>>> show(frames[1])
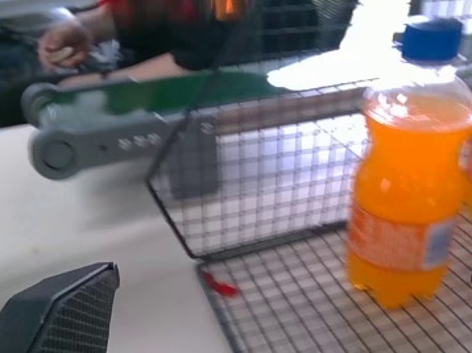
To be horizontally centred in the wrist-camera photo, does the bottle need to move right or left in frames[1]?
left
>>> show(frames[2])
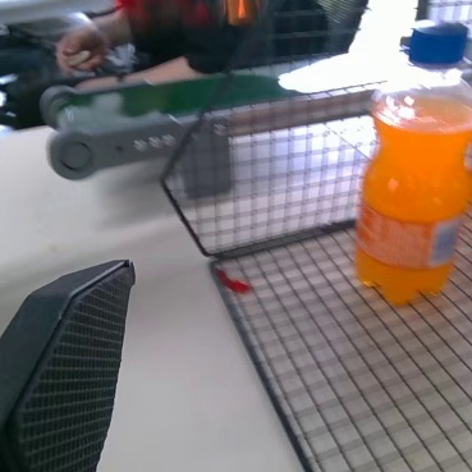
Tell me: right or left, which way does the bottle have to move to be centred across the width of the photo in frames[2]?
left
